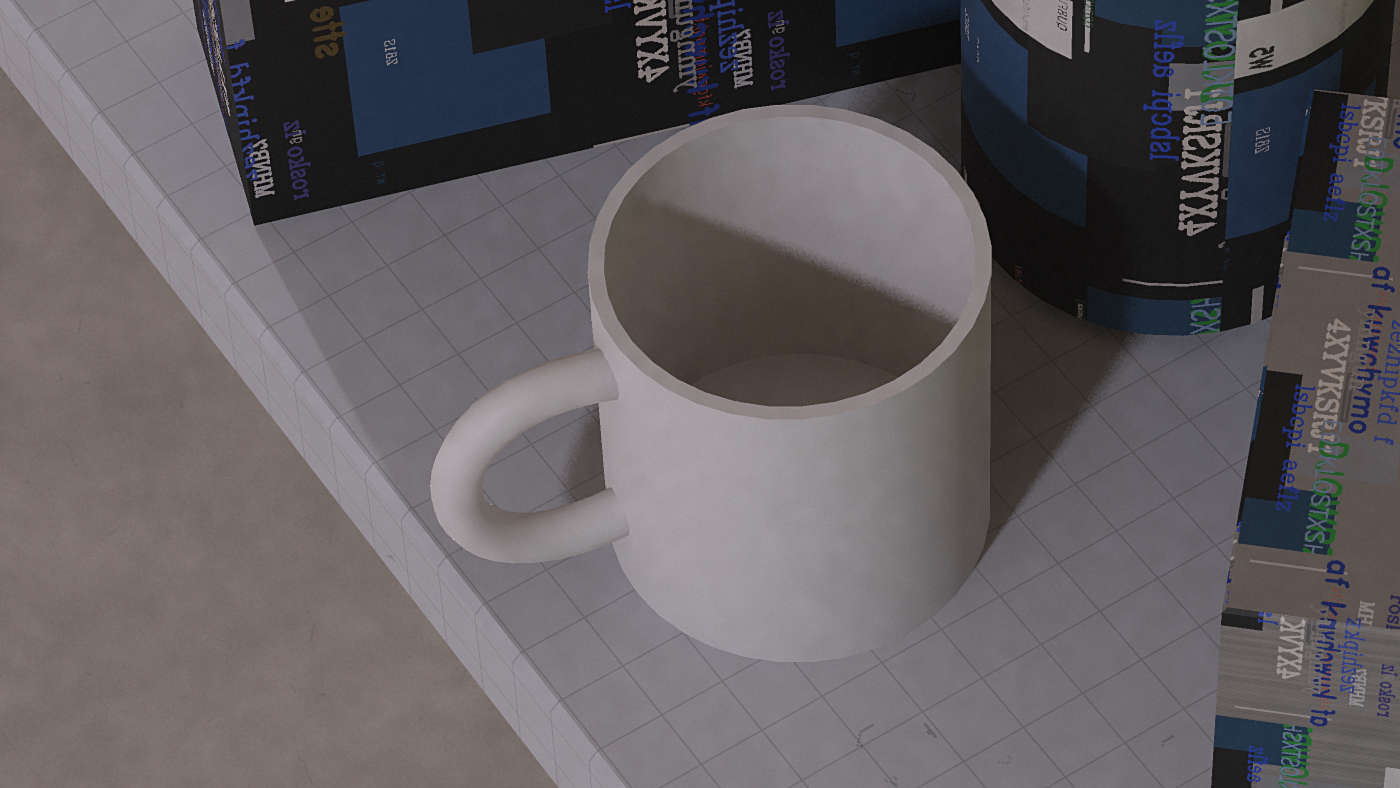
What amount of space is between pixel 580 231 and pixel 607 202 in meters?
0.097

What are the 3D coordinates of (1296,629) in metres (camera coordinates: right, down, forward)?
(0.106, 0.042, 1.037)

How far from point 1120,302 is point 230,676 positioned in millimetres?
811

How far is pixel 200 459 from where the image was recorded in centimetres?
198.4

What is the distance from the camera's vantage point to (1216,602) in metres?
1.135

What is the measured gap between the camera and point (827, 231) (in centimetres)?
113.9

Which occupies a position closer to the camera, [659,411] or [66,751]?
[659,411]

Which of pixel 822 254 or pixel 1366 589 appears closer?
pixel 1366 589

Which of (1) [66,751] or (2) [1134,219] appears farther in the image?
(1) [66,751]

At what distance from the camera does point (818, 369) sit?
116.8 cm

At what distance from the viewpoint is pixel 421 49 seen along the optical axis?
1.172m

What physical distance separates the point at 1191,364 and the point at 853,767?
4.64 inches

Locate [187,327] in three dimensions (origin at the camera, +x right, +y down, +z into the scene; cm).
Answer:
(-17.7, -2.3, 201.9)

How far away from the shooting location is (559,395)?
1.087 meters

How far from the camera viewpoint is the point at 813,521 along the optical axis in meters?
1.094

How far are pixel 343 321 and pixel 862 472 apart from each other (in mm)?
146

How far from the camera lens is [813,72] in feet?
3.969
